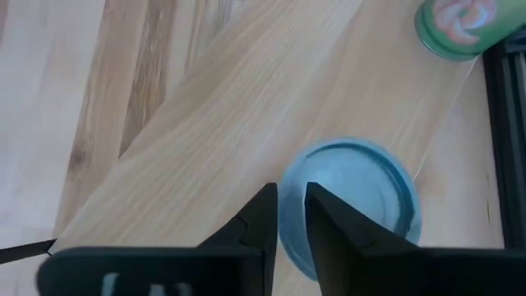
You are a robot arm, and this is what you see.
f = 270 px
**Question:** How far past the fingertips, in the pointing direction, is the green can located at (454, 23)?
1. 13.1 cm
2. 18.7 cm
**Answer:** 1. 13.1 cm

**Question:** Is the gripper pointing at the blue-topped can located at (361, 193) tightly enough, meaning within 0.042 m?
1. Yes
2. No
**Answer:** 1. Yes

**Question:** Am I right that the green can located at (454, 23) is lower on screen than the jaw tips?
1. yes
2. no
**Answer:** 2. no

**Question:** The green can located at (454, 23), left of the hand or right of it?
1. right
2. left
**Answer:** 1. right

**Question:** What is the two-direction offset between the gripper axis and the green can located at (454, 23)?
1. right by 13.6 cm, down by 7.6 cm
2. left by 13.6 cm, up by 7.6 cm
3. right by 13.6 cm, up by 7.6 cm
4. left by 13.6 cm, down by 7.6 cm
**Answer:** 3. right by 13.6 cm, up by 7.6 cm

